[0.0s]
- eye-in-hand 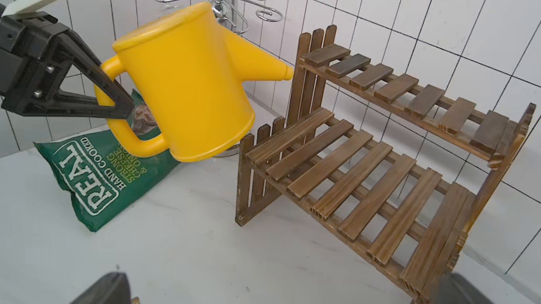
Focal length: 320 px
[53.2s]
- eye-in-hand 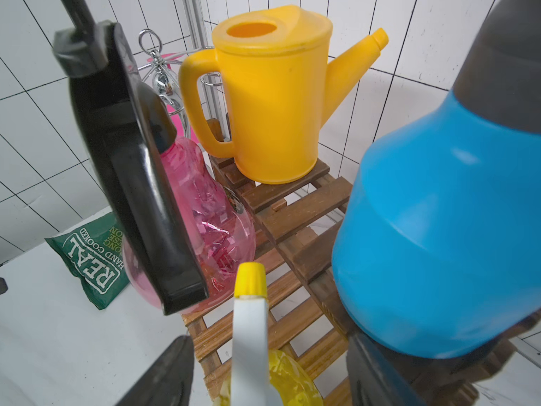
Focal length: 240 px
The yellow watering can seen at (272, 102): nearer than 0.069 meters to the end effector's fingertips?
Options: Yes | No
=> No
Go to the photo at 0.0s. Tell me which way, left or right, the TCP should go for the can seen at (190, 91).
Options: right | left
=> left
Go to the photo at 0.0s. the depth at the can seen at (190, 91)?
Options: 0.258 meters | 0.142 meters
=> 0.258 meters
